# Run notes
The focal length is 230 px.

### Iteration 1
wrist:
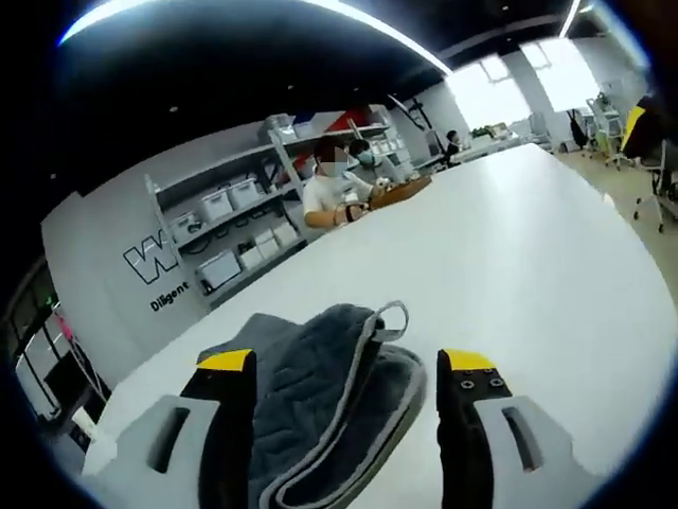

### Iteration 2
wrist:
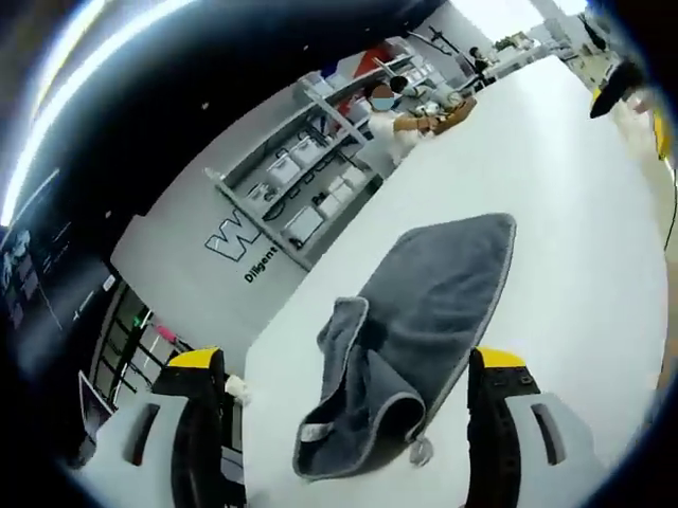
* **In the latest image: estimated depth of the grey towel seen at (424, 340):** 277 mm
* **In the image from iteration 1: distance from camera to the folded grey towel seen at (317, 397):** 140 mm
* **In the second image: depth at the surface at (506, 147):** 436 mm
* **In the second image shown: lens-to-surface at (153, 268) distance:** 1988 mm
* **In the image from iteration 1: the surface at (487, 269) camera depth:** 244 mm
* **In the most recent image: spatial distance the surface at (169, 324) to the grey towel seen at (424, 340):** 2890 mm
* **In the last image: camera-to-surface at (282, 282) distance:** 2702 mm
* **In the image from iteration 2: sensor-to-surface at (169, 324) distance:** 1997 mm
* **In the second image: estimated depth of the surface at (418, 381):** 233 mm
